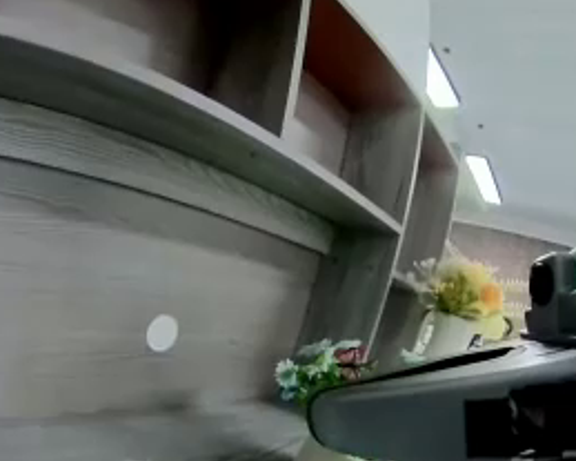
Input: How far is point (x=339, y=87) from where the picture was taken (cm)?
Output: 60.1 cm
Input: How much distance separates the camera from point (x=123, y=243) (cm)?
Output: 34.6 cm
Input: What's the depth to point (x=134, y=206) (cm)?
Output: 35.2 cm
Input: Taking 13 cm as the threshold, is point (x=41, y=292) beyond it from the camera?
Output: Yes
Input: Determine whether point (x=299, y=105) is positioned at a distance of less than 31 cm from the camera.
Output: No
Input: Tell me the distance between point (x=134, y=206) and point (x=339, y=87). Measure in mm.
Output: 406 mm
